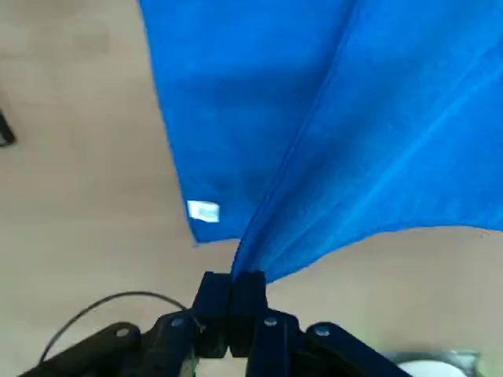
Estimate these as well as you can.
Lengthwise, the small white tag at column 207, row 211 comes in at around 3.5 centimeters.
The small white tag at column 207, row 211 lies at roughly 34.8 centimeters from the camera.
